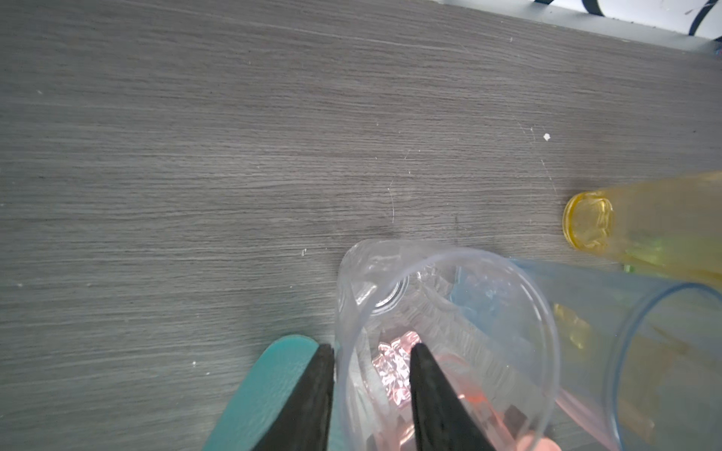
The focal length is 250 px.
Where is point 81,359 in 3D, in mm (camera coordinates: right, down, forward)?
(-202, 94, 177)

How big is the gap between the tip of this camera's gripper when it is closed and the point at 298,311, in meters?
0.13

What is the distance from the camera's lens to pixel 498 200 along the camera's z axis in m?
0.25

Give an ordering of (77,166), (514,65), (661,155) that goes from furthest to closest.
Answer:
(661,155) → (514,65) → (77,166)

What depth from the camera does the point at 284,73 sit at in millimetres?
203

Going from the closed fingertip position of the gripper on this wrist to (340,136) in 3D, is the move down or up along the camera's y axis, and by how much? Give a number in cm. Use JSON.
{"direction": "up", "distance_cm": 11.4}

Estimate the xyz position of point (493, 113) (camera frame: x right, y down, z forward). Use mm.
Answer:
(120, -93, 246)

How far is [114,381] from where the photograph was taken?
18.1cm

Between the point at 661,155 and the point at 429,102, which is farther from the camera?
the point at 661,155

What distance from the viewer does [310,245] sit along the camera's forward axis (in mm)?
209

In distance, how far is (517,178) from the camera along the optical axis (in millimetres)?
252

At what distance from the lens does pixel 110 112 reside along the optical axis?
17.8cm

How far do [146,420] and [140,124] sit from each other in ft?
0.67

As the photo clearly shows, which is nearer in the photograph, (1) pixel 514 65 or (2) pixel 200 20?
(2) pixel 200 20

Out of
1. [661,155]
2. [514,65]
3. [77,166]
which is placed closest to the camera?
[77,166]

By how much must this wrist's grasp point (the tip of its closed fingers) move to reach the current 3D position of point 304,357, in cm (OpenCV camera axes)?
(-4.8, 4.7, 9.3)

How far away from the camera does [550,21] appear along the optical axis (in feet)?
0.86

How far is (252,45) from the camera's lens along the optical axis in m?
0.20

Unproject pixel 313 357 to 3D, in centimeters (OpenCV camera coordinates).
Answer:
(-1.9, 4.4, 8.3)

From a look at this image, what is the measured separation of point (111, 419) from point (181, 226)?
5.39 inches

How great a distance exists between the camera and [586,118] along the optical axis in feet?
0.89

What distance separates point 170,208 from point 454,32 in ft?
0.92

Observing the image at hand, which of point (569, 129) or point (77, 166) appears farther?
point (569, 129)

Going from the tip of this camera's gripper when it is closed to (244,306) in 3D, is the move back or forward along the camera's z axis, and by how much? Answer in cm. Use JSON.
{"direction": "forward", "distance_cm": 10.5}

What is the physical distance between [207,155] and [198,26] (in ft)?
0.30

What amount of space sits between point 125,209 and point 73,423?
0.14 metres

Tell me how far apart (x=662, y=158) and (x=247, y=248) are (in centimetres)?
46.0
